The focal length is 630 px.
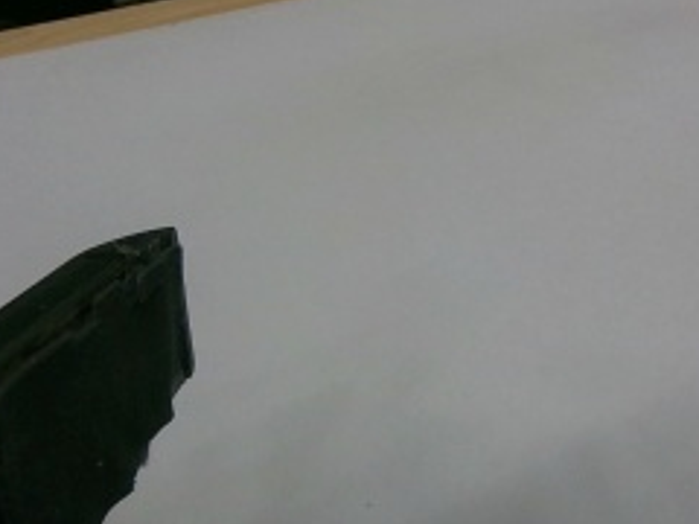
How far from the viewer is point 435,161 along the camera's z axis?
0.269 metres

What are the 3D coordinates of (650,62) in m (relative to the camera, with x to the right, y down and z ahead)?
(0.162, -0.107, 0.317)

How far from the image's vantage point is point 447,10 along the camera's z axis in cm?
38.5

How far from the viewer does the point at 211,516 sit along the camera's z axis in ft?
0.554

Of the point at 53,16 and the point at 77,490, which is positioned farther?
the point at 53,16

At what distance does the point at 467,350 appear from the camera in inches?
7.72

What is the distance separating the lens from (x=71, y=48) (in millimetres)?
381

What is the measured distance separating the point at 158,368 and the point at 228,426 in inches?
4.16

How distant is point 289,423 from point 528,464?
0.221 ft

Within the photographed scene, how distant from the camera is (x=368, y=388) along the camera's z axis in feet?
0.626

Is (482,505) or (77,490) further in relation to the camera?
(482,505)

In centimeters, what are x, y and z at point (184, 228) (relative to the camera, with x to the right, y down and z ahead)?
(-6.2, -1.3, 25.4)

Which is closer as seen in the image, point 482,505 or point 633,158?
point 482,505

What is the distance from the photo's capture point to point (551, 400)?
180 mm

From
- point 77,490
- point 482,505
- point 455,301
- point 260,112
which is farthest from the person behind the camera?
point 260,112

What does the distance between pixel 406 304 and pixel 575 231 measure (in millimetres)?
72

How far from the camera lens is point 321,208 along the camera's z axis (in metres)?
0.254

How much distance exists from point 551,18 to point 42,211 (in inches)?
11.43

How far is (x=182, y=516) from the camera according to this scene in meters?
0.170

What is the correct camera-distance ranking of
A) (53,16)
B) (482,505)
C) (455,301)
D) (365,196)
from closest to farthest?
(482,505)
(455,301)
(365,196)
(53,16)

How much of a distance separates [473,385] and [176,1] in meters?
0.392

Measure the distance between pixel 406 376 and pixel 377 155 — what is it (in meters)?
0.118

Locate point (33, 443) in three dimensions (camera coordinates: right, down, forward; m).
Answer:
(-0.030, 0.017, 0.066)
